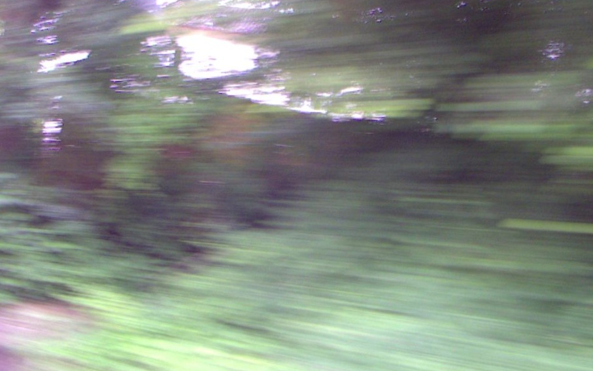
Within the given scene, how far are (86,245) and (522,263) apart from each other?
553 centimetres

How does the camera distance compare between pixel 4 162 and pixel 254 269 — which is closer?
pixel 254 269

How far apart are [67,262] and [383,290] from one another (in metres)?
4.72

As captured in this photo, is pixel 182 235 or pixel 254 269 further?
pixel 182 235

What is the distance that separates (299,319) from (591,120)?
8.21 ft

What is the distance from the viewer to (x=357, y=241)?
15.1 ft

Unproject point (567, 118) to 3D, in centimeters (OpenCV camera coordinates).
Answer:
(131, -30, 321)

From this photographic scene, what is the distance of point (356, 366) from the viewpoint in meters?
3.69

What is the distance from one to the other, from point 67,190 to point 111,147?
829mm

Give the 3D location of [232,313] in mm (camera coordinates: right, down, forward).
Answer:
(-531, 1012, 5256)

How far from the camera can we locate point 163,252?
29.4ft

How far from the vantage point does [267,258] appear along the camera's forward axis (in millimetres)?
5447

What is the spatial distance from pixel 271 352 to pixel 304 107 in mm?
1939

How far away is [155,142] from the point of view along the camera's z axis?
7.95m

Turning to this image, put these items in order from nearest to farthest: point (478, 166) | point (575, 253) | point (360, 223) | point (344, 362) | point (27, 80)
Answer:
point (344, 362)
point (575, 253)
point (360, 223)
point (478, 166)
point (27, 80)

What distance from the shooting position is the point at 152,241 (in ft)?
30.2

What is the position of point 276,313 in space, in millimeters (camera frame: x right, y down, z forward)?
(-156, 964, 5012)

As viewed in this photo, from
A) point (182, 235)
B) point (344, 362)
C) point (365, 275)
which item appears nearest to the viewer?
point (344, 362)

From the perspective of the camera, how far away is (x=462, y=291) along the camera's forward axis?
3.91m

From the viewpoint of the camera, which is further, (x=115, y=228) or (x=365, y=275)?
(x=115, y=228)

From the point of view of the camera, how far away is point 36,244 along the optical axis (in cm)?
772

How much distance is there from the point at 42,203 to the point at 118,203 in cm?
98

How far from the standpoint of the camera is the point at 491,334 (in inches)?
152
